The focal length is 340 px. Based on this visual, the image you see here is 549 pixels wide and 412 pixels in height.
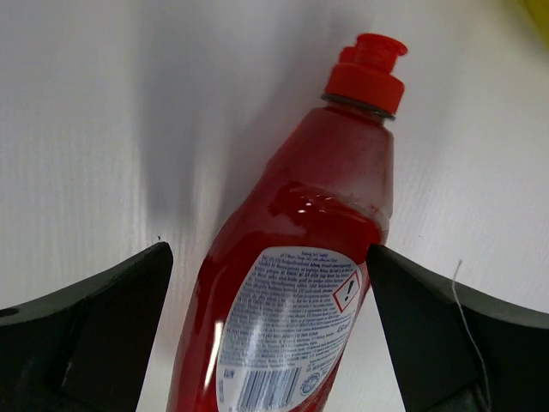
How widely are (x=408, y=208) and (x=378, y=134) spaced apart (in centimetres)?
6.6

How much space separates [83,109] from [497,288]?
25.5 cm

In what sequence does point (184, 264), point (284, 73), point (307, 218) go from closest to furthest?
point (307, 218), point (284, 73), point (184, 264)

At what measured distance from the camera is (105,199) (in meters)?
0.162

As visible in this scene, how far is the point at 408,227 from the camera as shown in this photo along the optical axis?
0.187 m

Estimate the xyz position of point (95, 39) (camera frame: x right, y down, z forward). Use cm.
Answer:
(-7.5, -7.0, 13.8)

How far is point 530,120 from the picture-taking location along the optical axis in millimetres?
174

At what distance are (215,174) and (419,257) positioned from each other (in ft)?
0.415

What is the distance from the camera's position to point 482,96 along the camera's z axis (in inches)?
6.53

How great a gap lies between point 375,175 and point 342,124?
2.6cm

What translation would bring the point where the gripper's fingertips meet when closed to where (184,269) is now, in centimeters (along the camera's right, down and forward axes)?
(-4.7, 1.3, 3.1)

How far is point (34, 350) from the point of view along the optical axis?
6.4cm

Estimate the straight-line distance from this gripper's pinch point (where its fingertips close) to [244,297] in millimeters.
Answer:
26

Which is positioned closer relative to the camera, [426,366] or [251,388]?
[426,366]

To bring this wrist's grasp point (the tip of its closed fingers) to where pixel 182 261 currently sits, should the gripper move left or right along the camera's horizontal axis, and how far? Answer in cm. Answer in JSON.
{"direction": "left", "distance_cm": 4.8}

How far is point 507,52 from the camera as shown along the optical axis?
16.0 centimetres

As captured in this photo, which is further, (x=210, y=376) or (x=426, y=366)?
(x=210, y=376)

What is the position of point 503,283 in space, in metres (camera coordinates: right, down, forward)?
(0.145, 0.048, 0.211)

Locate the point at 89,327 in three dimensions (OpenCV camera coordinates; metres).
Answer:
(-0.047, 0.030, 0.083)

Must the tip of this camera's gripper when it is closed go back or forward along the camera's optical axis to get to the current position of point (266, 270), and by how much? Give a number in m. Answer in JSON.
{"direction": "back", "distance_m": 0.019}

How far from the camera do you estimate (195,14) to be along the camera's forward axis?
0.455 ft

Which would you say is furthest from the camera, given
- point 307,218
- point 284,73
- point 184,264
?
point 184,264

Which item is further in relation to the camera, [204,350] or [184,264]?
[184,264]

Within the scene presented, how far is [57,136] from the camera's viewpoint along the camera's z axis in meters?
0.149

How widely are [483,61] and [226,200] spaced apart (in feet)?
0.467

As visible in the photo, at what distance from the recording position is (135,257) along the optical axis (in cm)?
12.4

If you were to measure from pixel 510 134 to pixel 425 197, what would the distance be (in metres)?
0.054
